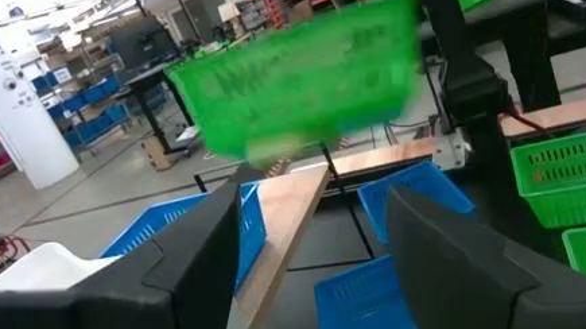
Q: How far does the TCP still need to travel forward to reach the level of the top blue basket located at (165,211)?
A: around 33.8 centimeters
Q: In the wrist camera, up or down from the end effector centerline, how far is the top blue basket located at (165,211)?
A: down: 20.6 centimeters
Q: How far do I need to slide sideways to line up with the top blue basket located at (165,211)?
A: left: 13.7 centimeters
